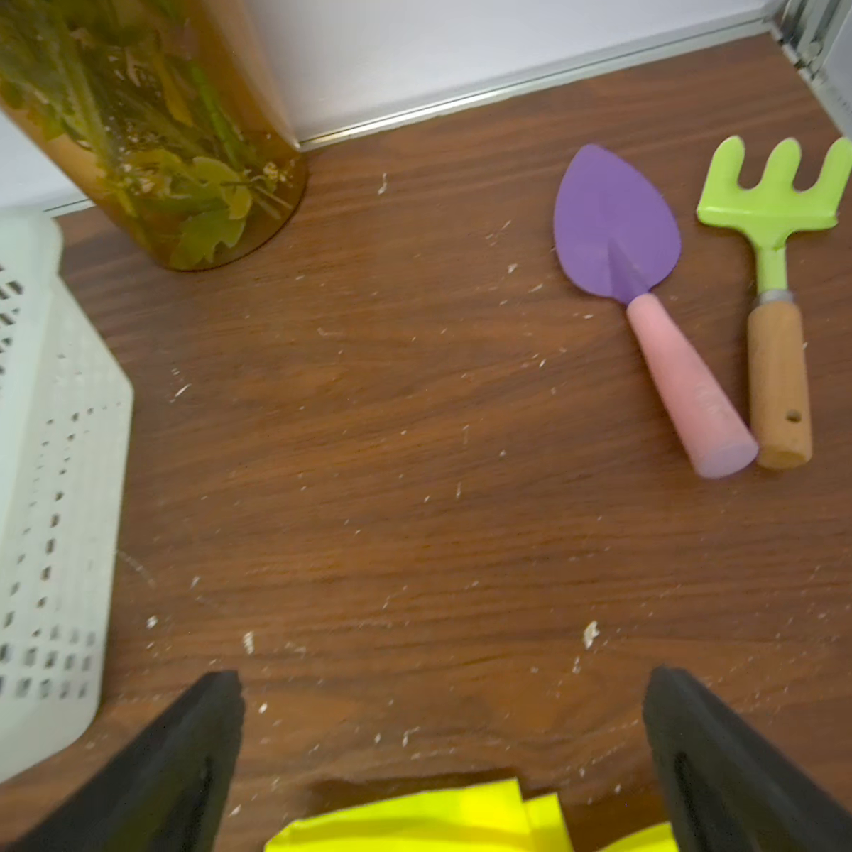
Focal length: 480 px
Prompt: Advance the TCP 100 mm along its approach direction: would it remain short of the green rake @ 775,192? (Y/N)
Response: Y.

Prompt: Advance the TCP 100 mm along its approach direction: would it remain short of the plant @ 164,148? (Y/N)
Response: Y.

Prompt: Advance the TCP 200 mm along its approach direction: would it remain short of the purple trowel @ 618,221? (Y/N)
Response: Y.

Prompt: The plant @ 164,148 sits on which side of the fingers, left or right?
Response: Left.

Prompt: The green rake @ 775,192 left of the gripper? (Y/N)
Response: N.

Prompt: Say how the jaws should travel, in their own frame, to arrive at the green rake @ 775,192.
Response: 197 mm right / 78 mm up / 237 mm forward.

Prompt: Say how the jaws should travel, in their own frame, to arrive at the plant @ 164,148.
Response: 156 mm left / 100 mm up / 261 mm forward.

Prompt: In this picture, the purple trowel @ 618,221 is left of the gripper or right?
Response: Right.

